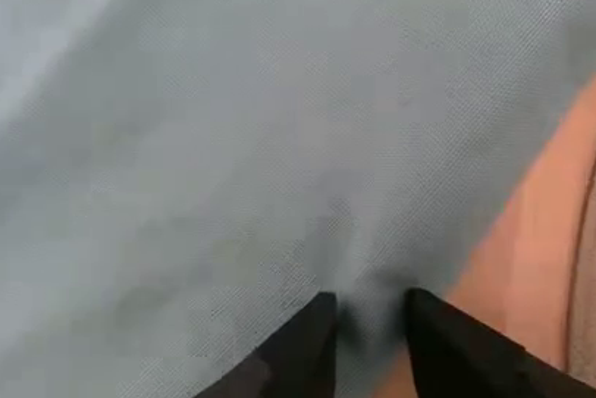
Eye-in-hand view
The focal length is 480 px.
the cloth at (182, 141) up/down offset (gripper frame): 3.5 cm up
lateral move to align with the cloth at (182, 141): 4.7 cm left
TCP approach offset of the cloth at (182, 141): 2.0 cm
